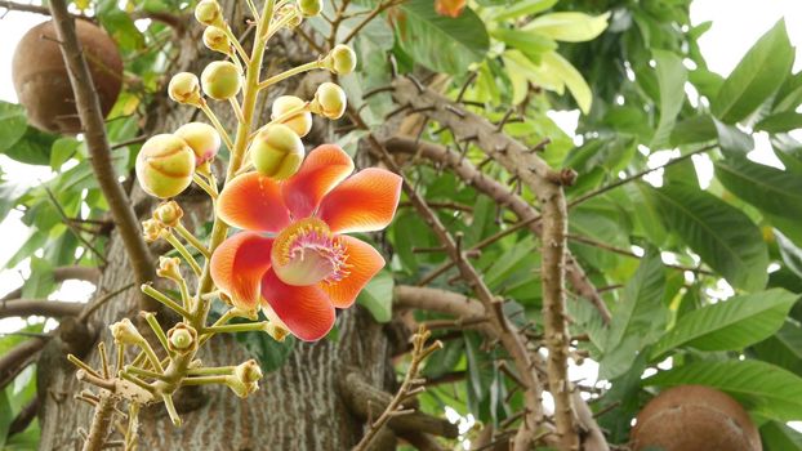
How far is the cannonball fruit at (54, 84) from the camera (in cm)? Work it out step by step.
Edge pixels: (76, 19), (76, 133)
Actual span: about 18.6 cm
Span in the image = 133 - 19 = 114 px
Focal length: about 1020 px
Depth = focal length * actual span / span in the image = 1020 * 18.6 / 114 = 166.4 cm
